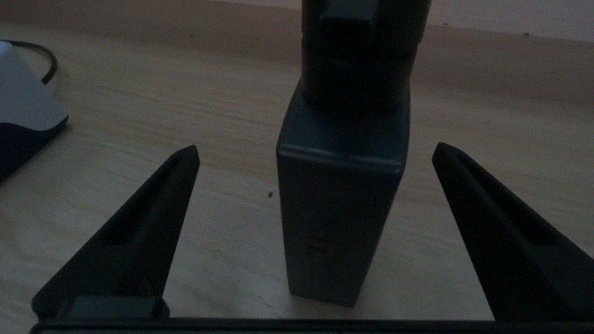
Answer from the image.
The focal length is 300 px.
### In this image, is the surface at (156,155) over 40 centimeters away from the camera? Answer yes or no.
No.

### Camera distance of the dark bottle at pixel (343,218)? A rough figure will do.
Approx. 9 centimeters.

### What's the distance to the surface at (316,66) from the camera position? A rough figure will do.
Approx. 8 centimeters.

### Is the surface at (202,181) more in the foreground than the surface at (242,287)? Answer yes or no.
No.

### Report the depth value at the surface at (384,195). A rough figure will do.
Approx. 8 centimeters.

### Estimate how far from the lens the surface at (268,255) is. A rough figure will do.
Approx. 17 centimeters.

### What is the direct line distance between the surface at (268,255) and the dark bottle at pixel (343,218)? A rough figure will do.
Approx. 9 centimeters.

